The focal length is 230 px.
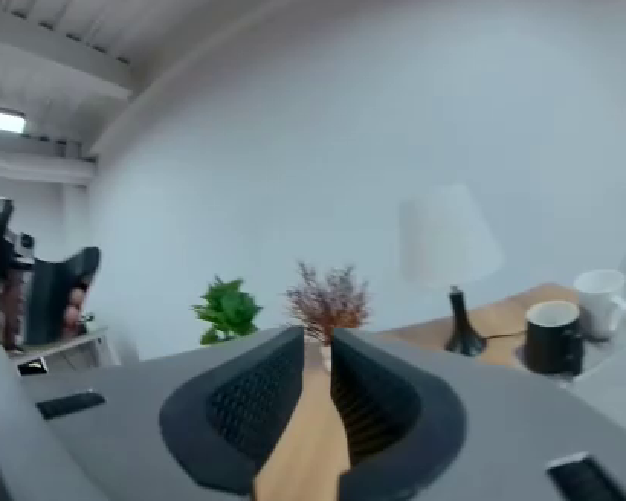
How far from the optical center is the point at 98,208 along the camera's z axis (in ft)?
6.69

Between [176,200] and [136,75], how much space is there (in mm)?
1326

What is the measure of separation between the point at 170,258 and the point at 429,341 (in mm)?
1834

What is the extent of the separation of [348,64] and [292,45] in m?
0.43

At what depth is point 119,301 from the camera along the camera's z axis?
2.06 m

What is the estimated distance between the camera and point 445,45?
821mm

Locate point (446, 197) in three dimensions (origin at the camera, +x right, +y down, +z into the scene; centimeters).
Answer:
(24.5, -9.1, 37.8)

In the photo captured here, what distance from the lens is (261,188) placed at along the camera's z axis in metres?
1.33

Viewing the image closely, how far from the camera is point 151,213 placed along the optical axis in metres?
1.70

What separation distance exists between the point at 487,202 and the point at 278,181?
3.640 feet

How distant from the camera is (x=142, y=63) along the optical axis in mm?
1367

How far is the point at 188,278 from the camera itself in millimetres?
1639

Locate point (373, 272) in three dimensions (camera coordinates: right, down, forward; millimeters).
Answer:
(313, 119, 1186)

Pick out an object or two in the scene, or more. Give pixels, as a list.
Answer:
- white cup [600, 298]
- black cup [553, 336]

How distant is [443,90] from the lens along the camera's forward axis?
34.89 inches

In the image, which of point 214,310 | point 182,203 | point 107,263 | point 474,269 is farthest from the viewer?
point 107,263

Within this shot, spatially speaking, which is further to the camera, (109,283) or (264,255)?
(109,283)

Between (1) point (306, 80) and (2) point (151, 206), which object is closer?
(1) point (306, 80)
